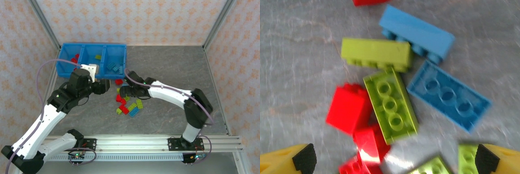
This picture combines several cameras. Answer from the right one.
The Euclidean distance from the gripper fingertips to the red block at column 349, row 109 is 3.3 inches.
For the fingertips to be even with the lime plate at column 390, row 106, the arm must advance 2.9 inches.
